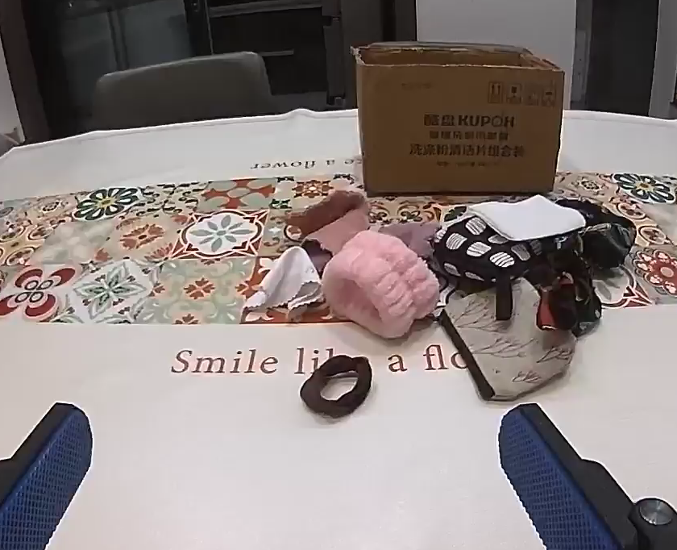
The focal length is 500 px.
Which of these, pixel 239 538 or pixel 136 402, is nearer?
pixel 239 538

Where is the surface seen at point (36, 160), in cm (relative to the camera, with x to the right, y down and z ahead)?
(-56.5, -21.7, 79.1)

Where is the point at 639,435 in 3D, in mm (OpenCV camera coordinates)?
(205, 107, 278)

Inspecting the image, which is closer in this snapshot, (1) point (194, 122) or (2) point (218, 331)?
(2) point (218, 331)

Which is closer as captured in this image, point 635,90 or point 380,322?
point 380,322

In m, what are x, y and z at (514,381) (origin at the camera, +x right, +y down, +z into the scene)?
(0.119, 0.071, 0.313)

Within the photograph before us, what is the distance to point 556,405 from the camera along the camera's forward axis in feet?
1.01

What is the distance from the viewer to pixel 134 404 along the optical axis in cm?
32.0

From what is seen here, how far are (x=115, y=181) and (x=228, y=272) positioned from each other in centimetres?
33.4

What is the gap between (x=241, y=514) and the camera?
0.25 meters

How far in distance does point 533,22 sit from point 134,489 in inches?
69.40

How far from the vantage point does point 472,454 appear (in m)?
0.28

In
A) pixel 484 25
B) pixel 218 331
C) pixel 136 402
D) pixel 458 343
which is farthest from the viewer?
pixel 484 25

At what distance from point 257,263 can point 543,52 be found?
61.01 inches

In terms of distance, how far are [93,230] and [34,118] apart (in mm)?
1606

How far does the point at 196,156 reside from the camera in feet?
2.33

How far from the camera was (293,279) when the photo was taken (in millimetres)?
408

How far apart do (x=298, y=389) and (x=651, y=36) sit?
3522mm

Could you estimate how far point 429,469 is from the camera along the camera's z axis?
276 millimetres

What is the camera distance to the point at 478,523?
0.24 meters

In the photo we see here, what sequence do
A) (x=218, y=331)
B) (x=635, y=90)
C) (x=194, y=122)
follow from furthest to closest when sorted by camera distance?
(x=635, y=90), (x=194, y=122), (x=218, y=331)

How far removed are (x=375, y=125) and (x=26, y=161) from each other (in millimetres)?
686

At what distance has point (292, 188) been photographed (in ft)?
1.96
